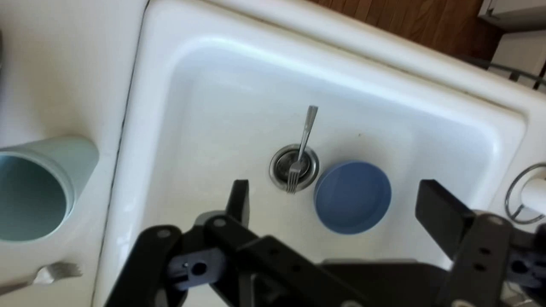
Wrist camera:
Please compare pixel (509, 243) and pixel (83, 249) and say which is nearer to the camera.
1. pixel (509, 243)
2. pixel (83, 249)
1.
Find the distance between pixel (466, 81) and pixel (83, 249).
1. 1222mm
2. 651mm
3. 347mm
4. 185mm
2.
Please report the distance between the lens and pixel (291, 23).
1. 286mm
2. 429mm
2.
Give the depth of pixel (126, 276) relative to the camera.
1. 41mm
2. 60mm
3. 88mm
3.
So how far away from us is pixel (364, 36) in this picture?
1. 458mm
2. 863mm
1.
